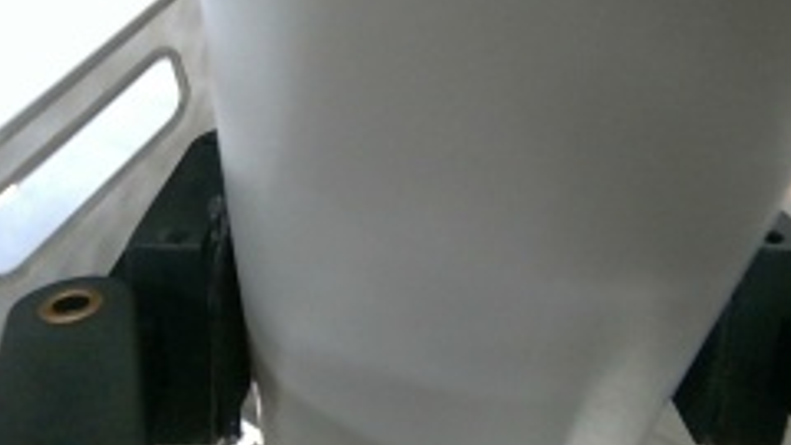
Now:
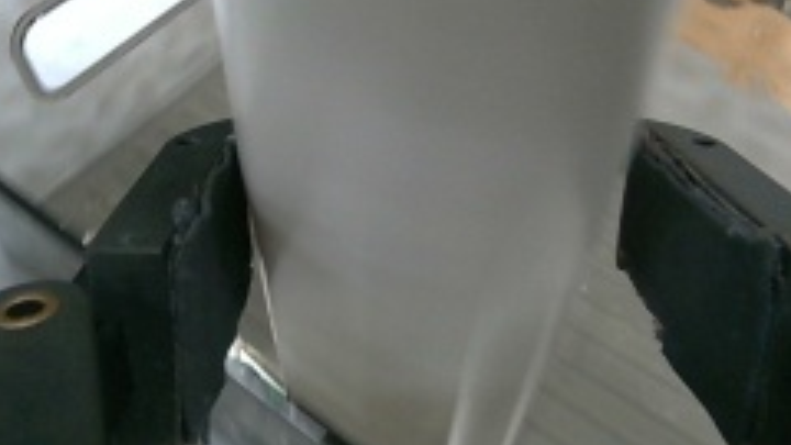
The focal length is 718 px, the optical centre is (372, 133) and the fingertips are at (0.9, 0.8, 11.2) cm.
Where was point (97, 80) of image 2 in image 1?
[55, 250]
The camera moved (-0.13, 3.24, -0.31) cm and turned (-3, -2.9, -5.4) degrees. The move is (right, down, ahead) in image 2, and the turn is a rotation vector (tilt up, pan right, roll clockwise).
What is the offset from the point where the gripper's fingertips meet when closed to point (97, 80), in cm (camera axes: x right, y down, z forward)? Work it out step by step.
In image 1: (55, 250)
Lens distortion: small
Corrected for the turn = (55, 250) rotated by (3, 2.9, 5.4) degrees = (92, 182)
Disparity in y = 182 − 80 = 102 px
Pixels from centre = 182 − 133 = 49 px
Depth = (focal length × move down − pixels from centre × move ahead) ÷ disparity = (718 × 3.24 − 49 × (-0.31)) ÷ 102 = (2326.32 − (-15.19)) ÷ 102 = 2341.51 ÷ 102 = 23.0 cm
Right of the camera = (x − centre x) × depth ÷ focal length = (97 − 372) × 23.0 ÷ 718 = -8.8 cm
Down from the camera = (y − centre y) × depth ÷ focal length = (80 − 133) × 23.0 ÷ 718 = -1.7 cm
Offset = (right, down, depth) − fingertips = (-8.8, -1.7, 23.0) − (0.9, 0.8, 11.2) = (-9.7, -2.5, 11.8) cm
Between the fingers? no
